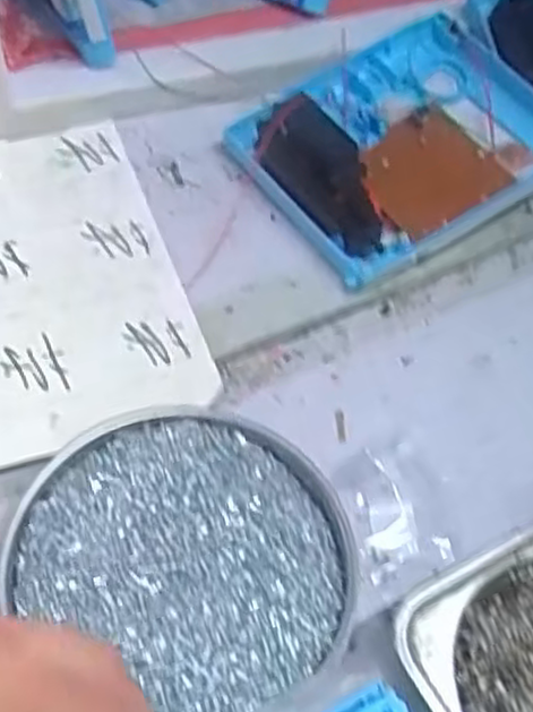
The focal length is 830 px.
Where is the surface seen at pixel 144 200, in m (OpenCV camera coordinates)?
(-0.067, -0.086, 0.458)

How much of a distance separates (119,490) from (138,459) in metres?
0.016

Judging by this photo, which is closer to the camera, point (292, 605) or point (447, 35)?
point (292, 605)

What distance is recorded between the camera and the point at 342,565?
34.3cm

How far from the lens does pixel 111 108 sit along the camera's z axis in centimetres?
49.5

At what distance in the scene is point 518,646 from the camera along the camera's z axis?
0.998 feet

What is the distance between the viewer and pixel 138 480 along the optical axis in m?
0.348

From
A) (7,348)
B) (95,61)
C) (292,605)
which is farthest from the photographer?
(95,61)

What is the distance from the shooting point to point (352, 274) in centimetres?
43.5

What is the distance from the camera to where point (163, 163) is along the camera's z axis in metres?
0.480

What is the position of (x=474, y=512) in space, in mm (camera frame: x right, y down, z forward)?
(94, 70, 377)

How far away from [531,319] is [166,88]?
252 mm

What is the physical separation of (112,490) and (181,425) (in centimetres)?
4.2

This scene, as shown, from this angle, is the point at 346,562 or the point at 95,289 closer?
the point at 346,562

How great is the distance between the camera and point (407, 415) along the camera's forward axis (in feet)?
1.326

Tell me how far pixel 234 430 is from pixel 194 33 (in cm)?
28.5

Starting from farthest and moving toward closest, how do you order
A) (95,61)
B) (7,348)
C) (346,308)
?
(95,61)
(346,308)
(7,348)

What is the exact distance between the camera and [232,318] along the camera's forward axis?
42.3 cm

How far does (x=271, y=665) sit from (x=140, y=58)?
0.357 m

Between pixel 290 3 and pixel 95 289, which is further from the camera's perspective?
pixel 290 3

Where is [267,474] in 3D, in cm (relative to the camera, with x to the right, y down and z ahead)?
(0.0, 5.1, 35.9)

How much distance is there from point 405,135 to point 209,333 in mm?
169

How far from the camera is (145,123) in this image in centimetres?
50.6
